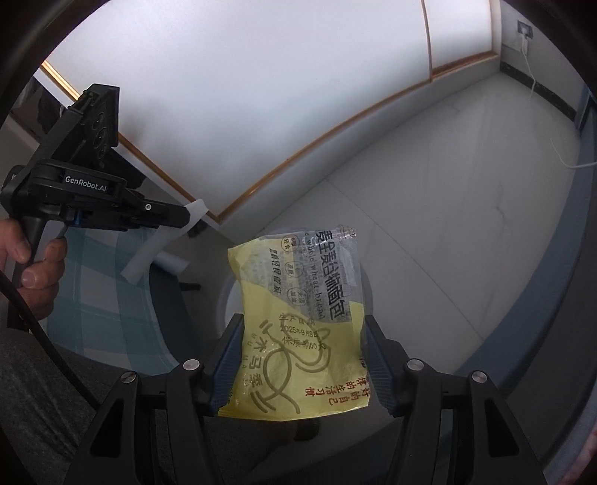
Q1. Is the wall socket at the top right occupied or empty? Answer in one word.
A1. Occupied

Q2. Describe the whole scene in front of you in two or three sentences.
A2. I'm looking down at an indoor floor of pale, glossy tiles, with white panels edged in orange-brown trim along one side. A yellow printed packet is in front of me, and on the left a person's hand holds a black gripper device gripping something white. A blue checked cloth is also visible on the left, and there's a wall socket with a white cable plugged in at the top right.

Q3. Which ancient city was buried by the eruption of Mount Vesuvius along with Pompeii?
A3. Herculaneum

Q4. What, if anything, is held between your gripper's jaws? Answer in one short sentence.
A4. My jaws are holding a yellow and silvery plastic food packet with Chinese writing on it.

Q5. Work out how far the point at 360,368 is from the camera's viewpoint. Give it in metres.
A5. 0.100 meters

